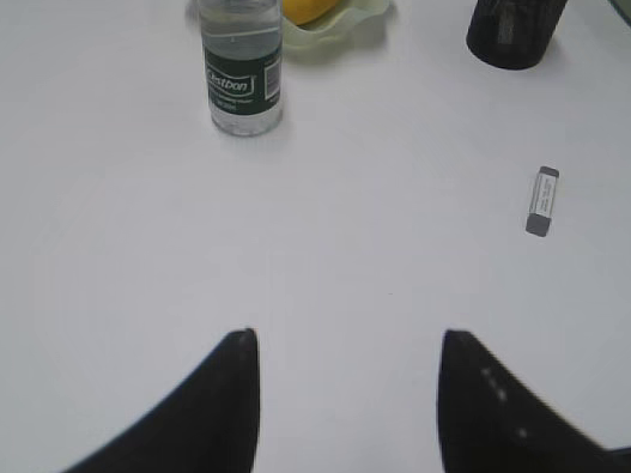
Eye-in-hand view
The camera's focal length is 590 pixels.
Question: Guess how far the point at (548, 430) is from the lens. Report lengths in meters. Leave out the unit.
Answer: 0.081

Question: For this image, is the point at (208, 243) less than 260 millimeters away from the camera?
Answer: No

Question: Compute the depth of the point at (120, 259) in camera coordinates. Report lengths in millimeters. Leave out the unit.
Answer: 406

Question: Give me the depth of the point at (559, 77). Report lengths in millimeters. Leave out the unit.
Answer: 557

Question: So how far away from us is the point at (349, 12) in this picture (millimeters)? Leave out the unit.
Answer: 515

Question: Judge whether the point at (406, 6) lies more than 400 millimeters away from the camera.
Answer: Yes

